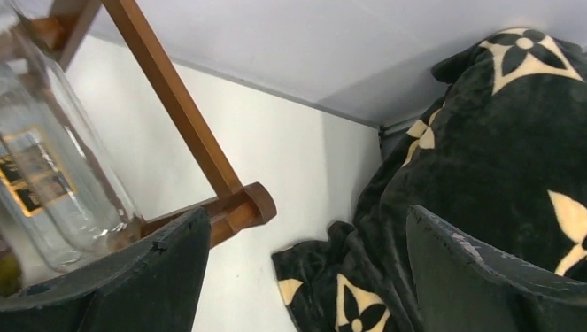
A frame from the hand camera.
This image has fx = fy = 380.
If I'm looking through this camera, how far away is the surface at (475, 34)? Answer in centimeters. 56.6 centimeters
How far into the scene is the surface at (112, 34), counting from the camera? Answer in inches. 20.5 inches
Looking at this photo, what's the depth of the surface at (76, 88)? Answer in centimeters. 47.6 centimeters
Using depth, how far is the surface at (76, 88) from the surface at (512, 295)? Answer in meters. 0.522 meters
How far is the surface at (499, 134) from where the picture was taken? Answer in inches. 19.7 inches
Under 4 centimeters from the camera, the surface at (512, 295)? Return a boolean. false
